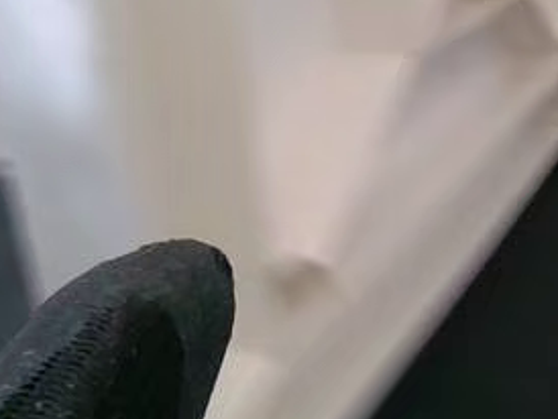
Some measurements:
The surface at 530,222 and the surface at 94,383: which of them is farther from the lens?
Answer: surface at 530,222
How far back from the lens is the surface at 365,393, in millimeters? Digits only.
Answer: 315
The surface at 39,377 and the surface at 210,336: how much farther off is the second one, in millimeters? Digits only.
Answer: 25
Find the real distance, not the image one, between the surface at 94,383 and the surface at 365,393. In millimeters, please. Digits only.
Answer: 254
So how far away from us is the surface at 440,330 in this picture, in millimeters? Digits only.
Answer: 363
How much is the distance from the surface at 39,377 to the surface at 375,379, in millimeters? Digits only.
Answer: 264
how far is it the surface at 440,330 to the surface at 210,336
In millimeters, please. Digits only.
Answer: 281
